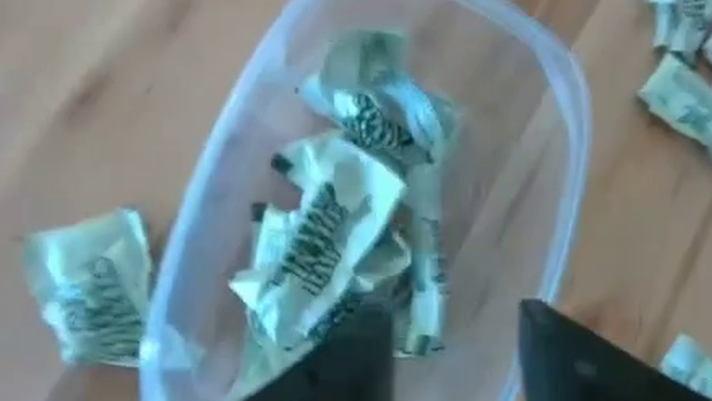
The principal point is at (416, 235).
Operator: Give the vector from the gripper fingertips to the thin packet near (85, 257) in metres, in the camera frame with x right, y down, z forward.
Robot: (-0.108, -0.013, 0.045)
